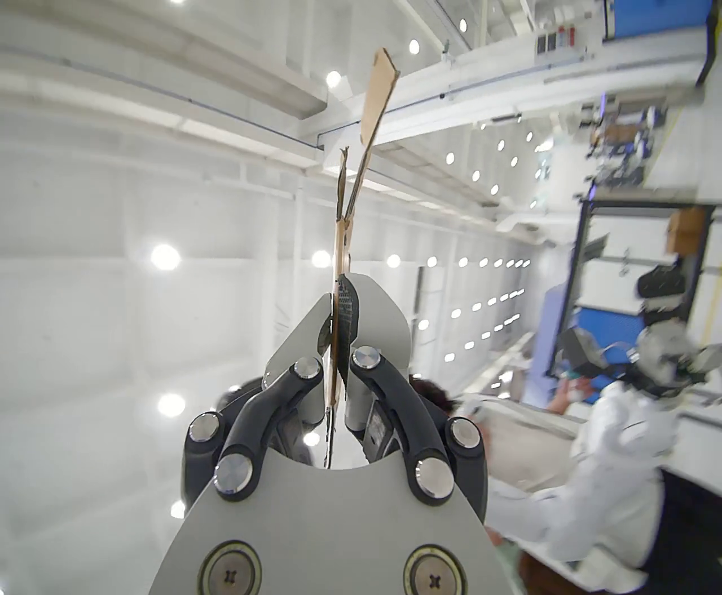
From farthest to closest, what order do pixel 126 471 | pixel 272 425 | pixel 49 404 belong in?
pixel 126 471 → pixel 49 404 → pixel 272 425

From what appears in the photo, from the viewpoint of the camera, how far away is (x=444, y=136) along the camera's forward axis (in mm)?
3945

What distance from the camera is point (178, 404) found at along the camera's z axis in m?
2.573

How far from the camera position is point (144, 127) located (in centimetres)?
194.8

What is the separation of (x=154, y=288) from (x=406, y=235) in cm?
333.4

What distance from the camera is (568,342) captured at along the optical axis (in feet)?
1.175

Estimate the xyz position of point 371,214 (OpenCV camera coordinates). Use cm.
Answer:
(41.6, -106.1, 366.4)

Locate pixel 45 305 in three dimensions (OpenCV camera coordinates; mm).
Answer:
(-2066, 83, 1872)

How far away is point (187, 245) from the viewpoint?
238.7cm

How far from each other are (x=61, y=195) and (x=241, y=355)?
6.276ft

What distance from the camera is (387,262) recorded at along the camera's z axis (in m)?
4.029

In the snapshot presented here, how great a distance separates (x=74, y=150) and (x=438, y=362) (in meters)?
5.599

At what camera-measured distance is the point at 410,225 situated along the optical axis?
4.255 meters

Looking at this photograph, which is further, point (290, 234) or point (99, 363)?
point (290, 234)

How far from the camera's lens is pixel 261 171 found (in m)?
2.673

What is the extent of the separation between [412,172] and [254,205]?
2570 mm

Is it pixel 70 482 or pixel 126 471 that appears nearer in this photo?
pixel 70 482

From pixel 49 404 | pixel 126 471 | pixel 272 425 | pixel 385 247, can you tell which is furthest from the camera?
pixel 385 247

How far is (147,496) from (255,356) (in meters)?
1.605

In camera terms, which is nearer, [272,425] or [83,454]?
[272,425]

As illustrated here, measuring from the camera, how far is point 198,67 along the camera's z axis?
80.90 inches

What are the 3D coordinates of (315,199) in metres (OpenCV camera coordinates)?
(-0.288, -1.073, 3.132)

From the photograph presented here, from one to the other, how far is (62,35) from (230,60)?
106.2 cm
